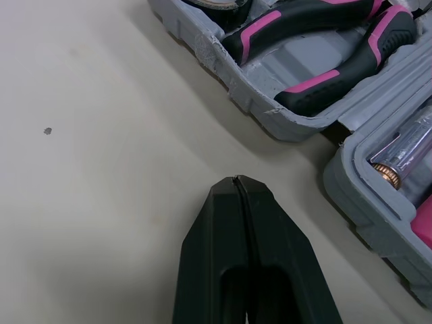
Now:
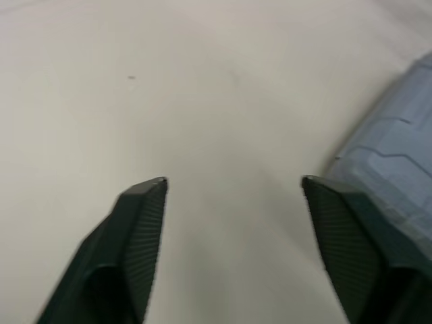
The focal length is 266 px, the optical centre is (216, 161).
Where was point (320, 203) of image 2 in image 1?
on the gripper
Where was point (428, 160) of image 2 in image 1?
out of view
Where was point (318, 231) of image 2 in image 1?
on the gripper
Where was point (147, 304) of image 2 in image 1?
on the gripper
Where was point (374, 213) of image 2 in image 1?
on the gripper
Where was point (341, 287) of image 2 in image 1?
on the gripper
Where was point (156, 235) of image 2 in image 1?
on the gripper
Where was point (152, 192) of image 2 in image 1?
on the gripper
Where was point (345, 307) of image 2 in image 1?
on the gripper
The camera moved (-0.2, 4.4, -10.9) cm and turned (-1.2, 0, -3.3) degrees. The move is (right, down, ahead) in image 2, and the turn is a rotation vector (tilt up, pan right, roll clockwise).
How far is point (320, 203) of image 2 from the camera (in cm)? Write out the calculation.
In image 1: it moves with the camera, so can't triangulate
Depth ≈ 8.5 cm
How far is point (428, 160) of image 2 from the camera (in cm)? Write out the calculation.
In image 1: out of view, so can't triangulate
Depth ≈ 19.1 cm
